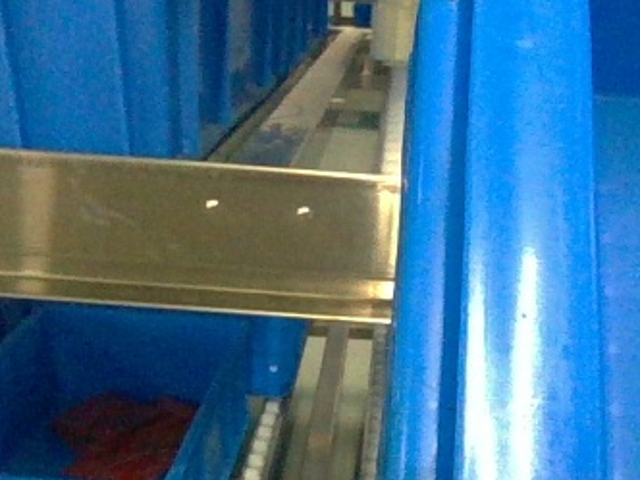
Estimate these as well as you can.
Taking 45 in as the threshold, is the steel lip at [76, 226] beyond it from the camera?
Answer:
No
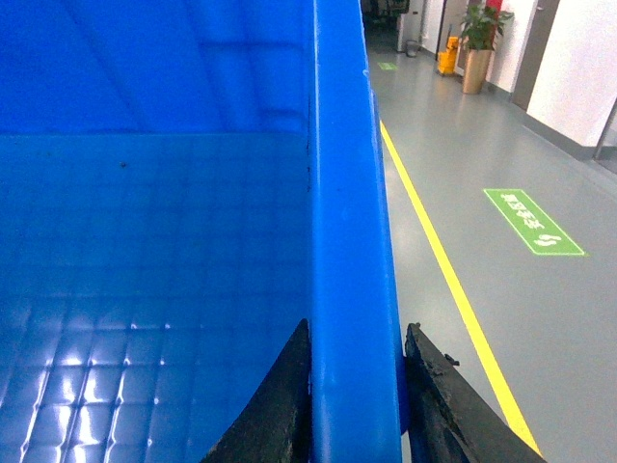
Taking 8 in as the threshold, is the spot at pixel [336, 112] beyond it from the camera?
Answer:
No
